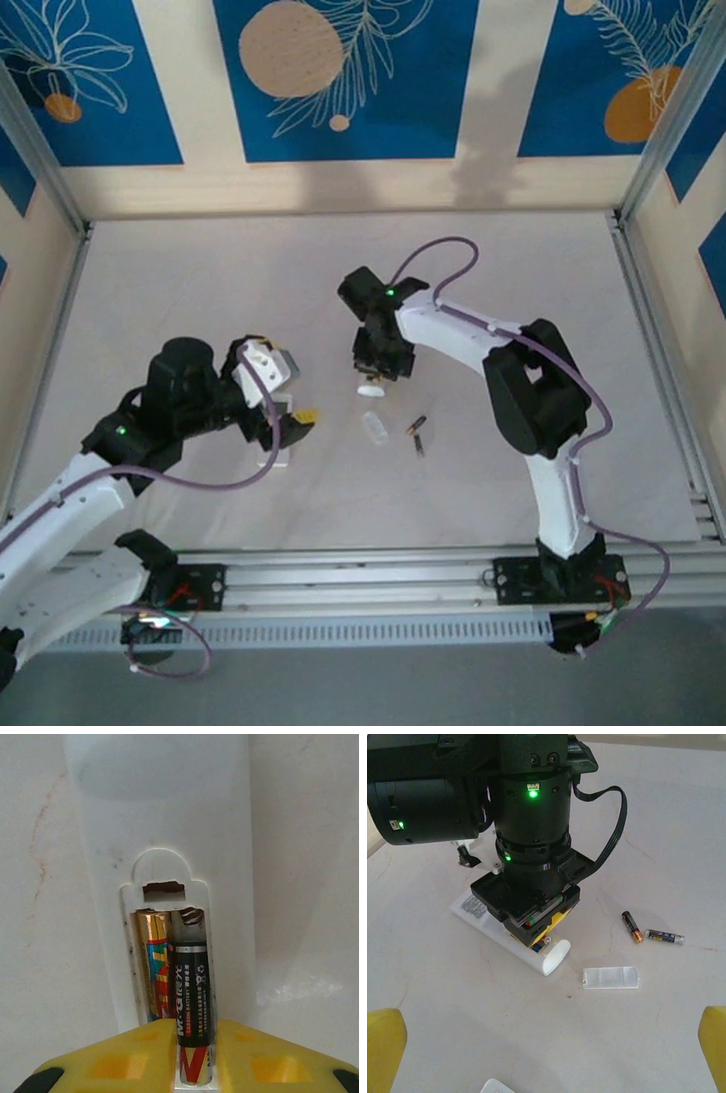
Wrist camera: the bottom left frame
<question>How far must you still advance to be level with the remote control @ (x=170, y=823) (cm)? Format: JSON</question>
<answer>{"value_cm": 1.5}</answer>
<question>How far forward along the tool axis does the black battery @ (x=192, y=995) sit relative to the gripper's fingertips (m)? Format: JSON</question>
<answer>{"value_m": 0.006}</answer>
